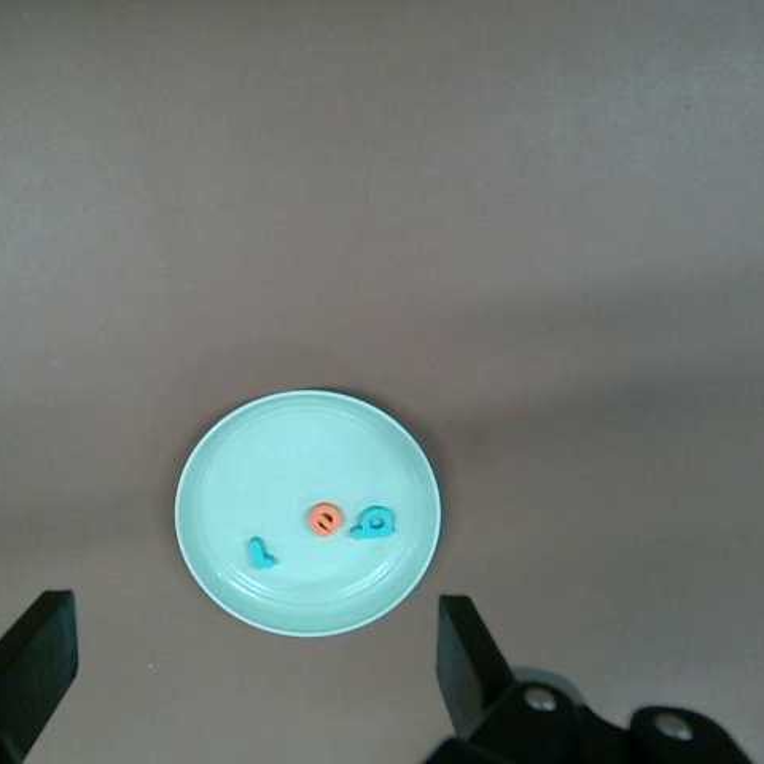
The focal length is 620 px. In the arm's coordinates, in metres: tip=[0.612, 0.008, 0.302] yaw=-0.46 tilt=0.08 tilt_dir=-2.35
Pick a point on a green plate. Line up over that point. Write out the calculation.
Green plate: at (268, 462)
Going straight down, the gripper lands at: (293, 392)
Offset right in the picture ≈ -0.021 m
Offset up in the picture ≈ -0.057 m
Picture right, in the arm's axes = (cos(yaw), sin(yaw)) = (cos(-0.46), sin(-0.46)) = (0.896, -0.444)
Picture up, in the arm's axes = (-sin(yaw), cos(yaw)) = (0.444, 0.896)
Move = offset right × picture right + offset up × picture up = -0.021 × (0.896, -0.444) + (-0.057) × (0.444, 0.896) = (-0.044, -0.042) m
Goal = tip + move = (0.612, 0.008) + (-0.044, -0.042) = (0.568, -0.034) m
Distance to move = √((-0.044)² + (-0.042)²) = 0.061 m
Lined up already (within 0.02 m)? 0.061 ≥ 0.02, so no
